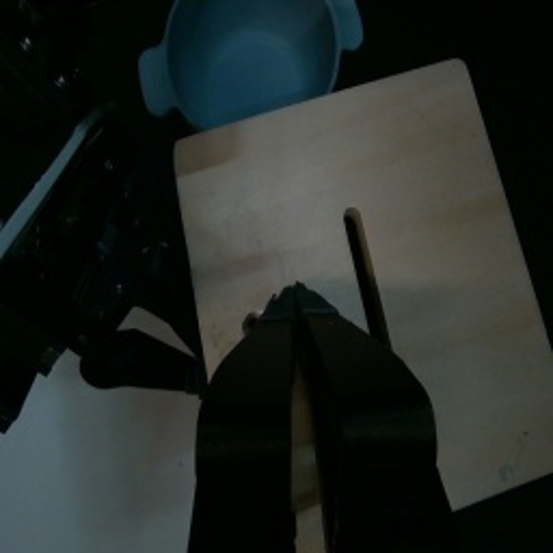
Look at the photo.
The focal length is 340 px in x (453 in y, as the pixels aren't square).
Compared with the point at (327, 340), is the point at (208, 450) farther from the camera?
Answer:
No
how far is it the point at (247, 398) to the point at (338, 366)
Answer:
1.0 inches
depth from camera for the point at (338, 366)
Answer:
3.4 inches
